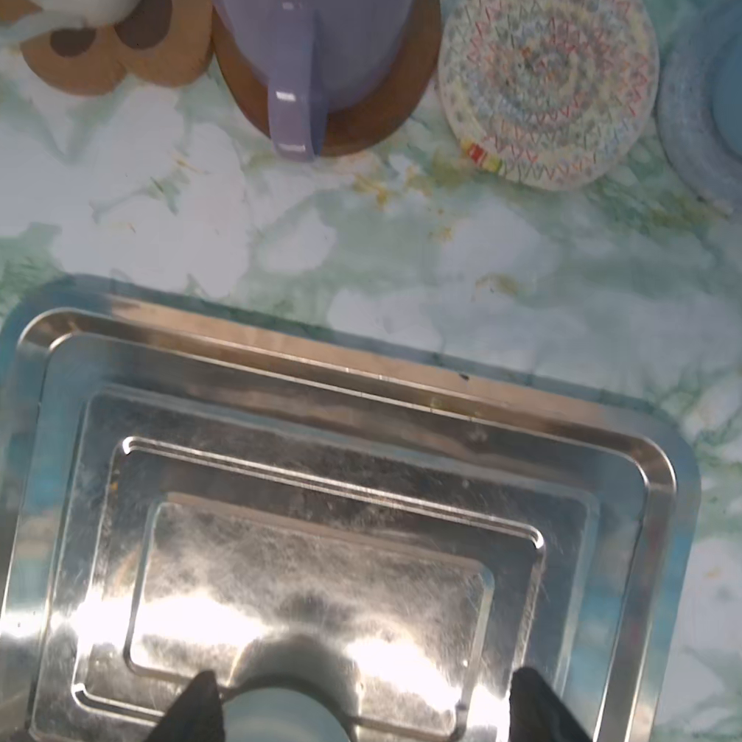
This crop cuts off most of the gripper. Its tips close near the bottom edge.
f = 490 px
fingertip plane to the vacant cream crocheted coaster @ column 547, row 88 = 22.5 cm
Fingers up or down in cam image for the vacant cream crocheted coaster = up
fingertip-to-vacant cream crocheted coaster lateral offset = 9.5 cm right
